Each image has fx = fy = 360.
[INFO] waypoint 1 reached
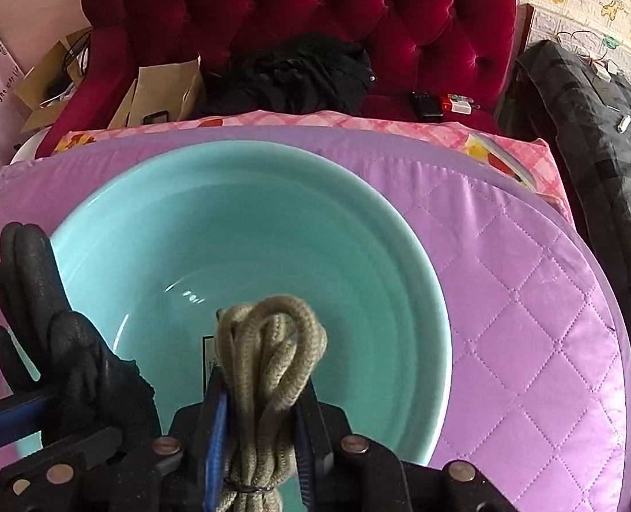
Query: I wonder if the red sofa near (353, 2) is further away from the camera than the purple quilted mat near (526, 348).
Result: yep
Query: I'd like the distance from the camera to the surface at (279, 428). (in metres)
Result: ~0.095 m
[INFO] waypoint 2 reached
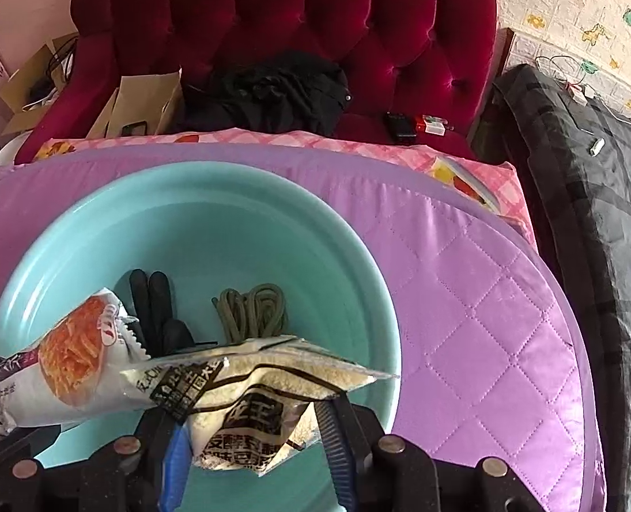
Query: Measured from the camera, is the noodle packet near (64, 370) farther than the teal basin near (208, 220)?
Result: nope
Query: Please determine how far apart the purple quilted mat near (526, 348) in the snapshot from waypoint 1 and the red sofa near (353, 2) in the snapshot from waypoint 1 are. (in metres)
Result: ~0.887 m
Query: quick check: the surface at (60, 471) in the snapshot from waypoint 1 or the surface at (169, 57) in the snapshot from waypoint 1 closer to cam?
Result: the surface at (60, 471) in the snapshot from waypoint 1
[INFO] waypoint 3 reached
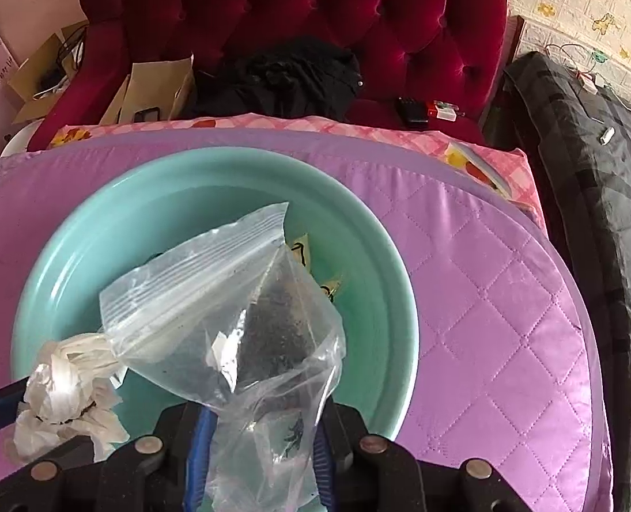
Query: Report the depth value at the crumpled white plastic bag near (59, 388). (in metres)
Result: ~0.095 m
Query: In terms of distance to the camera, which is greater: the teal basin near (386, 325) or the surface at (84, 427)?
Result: the teal basin near (386, 325)
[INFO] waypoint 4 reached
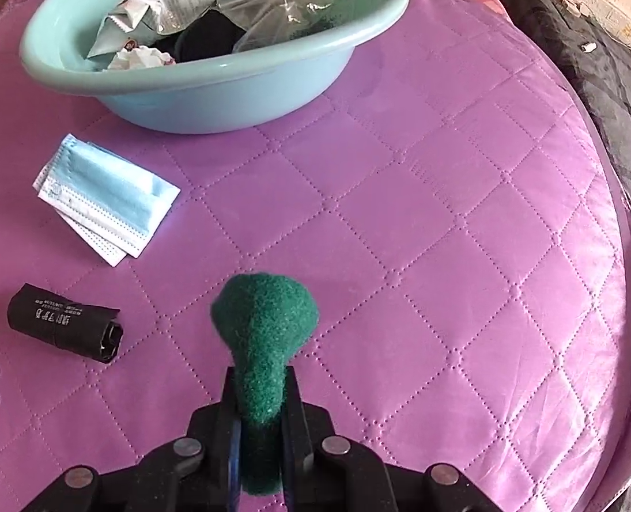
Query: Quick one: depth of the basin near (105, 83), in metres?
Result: ~0.125 m
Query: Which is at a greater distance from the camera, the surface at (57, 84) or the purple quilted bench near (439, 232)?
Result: the purple quilted bench near (439, 232)
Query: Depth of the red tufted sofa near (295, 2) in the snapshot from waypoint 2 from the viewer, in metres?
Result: ~0.765 m
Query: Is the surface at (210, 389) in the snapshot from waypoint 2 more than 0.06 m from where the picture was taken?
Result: yep
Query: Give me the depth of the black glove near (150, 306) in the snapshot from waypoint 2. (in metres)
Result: ~0.251 m
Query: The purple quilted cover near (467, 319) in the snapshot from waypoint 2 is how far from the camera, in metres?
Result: ~0.283 m
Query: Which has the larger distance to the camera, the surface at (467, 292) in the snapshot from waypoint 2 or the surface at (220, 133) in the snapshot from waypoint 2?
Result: the surface at (220, 133) in the snapshot from waypoint 2
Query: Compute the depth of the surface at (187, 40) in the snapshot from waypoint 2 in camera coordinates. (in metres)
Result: ~0.821 m
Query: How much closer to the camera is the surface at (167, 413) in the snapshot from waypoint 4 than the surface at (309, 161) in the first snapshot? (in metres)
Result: 0.047 m
